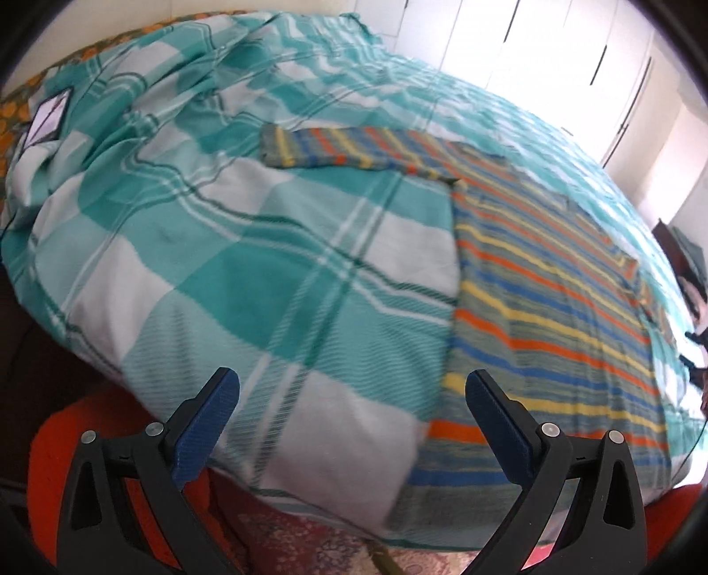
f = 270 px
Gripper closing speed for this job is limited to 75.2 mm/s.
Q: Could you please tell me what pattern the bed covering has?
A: It has a checked, plaid-like pattern.
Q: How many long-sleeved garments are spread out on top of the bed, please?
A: There is one garment spread out on the bed.
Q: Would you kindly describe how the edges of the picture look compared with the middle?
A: Darkened and rounded at the corners
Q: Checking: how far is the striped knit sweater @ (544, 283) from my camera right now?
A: 0.233 m
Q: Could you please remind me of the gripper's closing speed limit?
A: 75.2 mm/s
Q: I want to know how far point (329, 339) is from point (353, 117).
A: 0.386 m
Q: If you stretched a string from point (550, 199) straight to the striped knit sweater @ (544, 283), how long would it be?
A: 0.281 m
